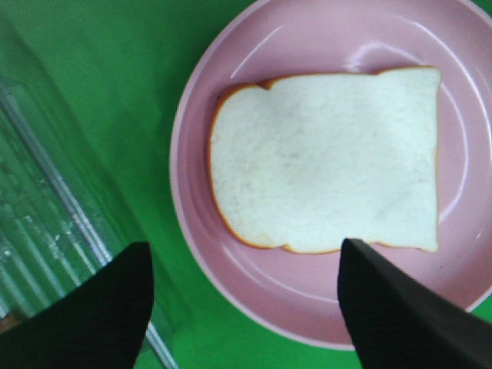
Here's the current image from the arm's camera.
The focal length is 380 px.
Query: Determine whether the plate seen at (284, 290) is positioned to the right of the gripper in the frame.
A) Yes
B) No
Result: A
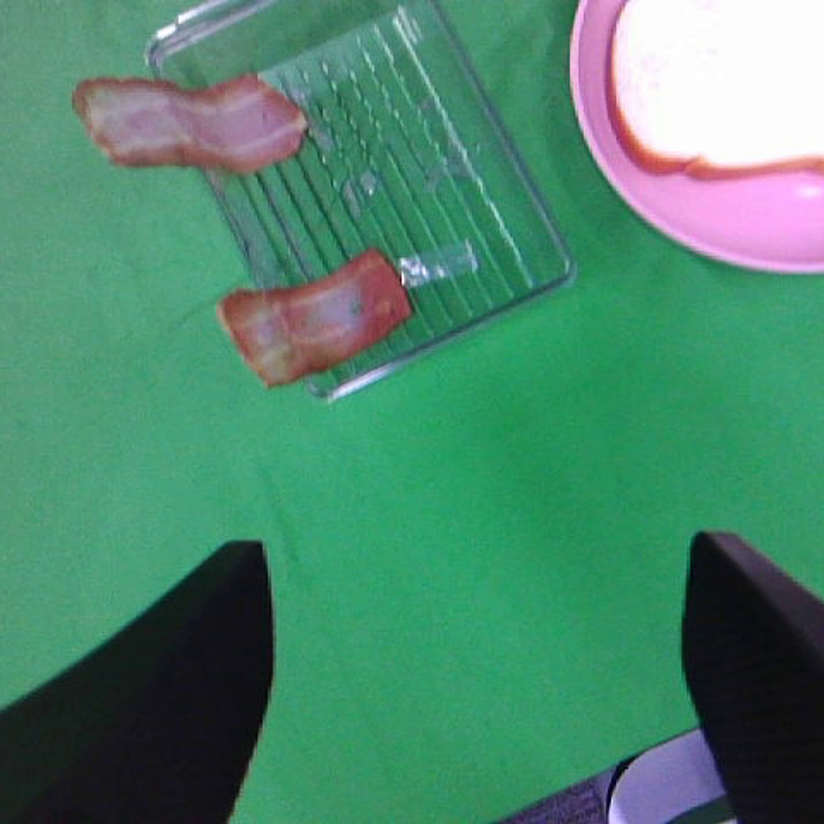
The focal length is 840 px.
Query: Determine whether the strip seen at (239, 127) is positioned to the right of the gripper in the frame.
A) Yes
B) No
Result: B
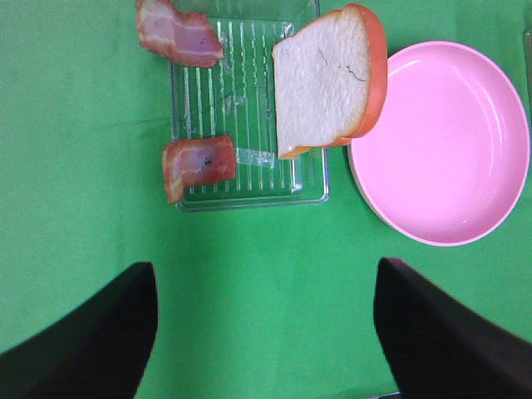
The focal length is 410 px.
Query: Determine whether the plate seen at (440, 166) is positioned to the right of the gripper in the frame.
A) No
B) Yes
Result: B
